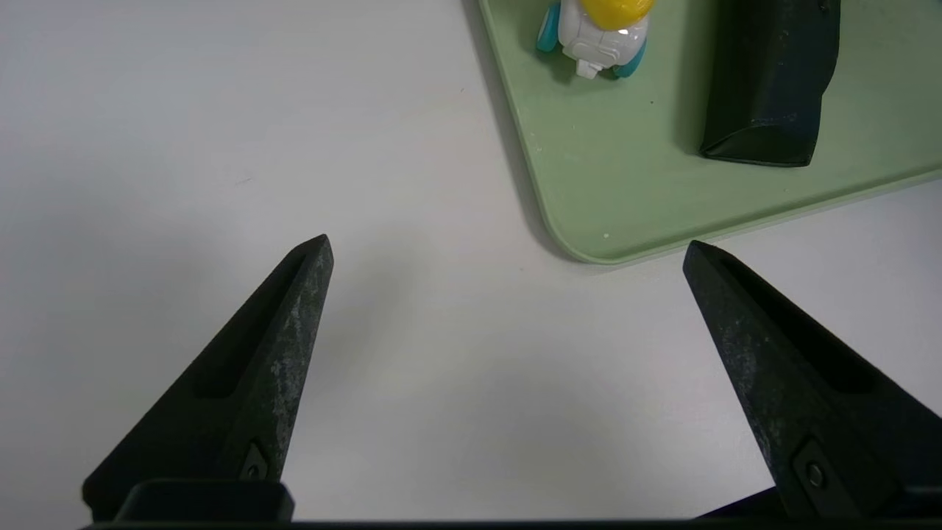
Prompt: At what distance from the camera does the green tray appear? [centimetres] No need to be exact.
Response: 27 cm

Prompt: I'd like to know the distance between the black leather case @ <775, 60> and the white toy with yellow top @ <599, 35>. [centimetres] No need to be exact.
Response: 9 cm

